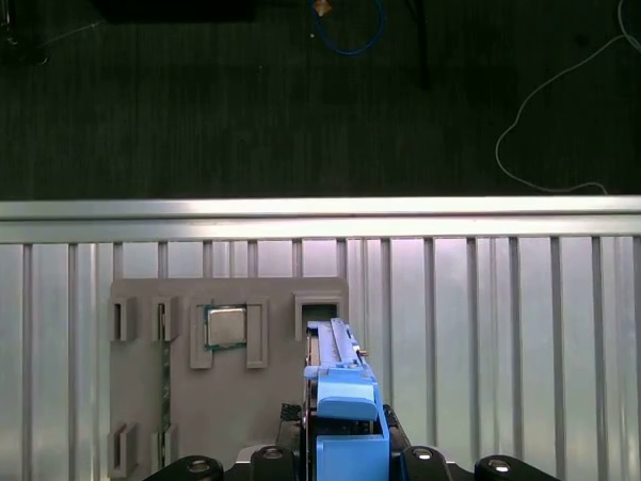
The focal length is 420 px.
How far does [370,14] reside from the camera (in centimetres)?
121.4

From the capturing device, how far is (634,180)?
1.256 metres

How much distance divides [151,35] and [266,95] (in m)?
0.366

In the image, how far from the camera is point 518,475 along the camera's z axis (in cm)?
9.9

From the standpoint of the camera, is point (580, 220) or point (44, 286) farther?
point (580, 220)

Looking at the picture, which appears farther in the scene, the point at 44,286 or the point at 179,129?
the point at 179,129

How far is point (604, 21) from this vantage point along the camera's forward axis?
1264 mm

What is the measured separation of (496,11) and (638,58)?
454 mm

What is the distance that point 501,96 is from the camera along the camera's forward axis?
1232mm

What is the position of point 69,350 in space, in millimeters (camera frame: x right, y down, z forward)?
(-220, 96, 363)

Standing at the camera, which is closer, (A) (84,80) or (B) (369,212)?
(B) (369,212)

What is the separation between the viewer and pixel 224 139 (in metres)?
1.185

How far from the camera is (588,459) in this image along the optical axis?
0.387 m

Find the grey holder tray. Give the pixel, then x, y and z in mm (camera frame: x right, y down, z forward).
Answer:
[230, 407], at (-77, 144, 361)

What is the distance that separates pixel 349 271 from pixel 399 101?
3.140ft

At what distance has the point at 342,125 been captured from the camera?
1.202m

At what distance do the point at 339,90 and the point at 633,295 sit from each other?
972 millimetres

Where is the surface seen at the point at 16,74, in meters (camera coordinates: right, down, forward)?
(-0.851, -0.466, 1.157)
